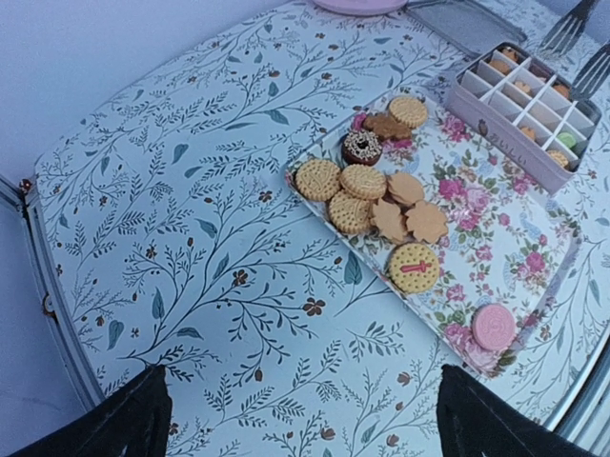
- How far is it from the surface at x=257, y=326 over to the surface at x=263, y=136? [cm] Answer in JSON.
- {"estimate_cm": 21.7}
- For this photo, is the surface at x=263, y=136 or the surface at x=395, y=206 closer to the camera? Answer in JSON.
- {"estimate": "surface at x=395, y=206"}
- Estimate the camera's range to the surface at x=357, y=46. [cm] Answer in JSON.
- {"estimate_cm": 44.1}
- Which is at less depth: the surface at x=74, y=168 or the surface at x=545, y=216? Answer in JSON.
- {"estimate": "surface at x=545, y=216"}
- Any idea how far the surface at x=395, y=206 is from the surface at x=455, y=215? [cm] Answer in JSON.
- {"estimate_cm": 7.0}
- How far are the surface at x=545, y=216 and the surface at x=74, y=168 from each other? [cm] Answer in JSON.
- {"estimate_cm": 61.9}
